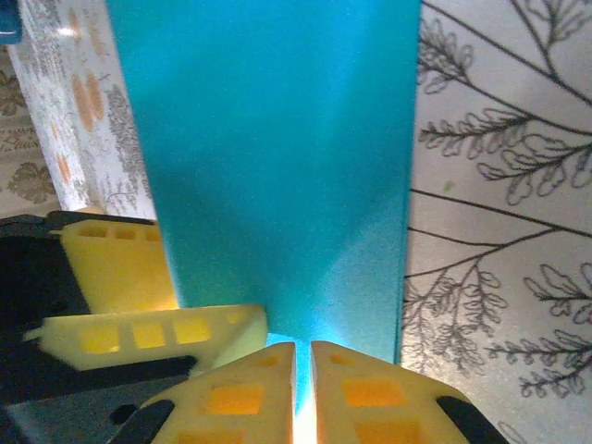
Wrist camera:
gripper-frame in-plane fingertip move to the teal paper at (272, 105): left 0.7 cm, up 6.0 cm
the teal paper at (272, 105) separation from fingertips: 6.5 cm
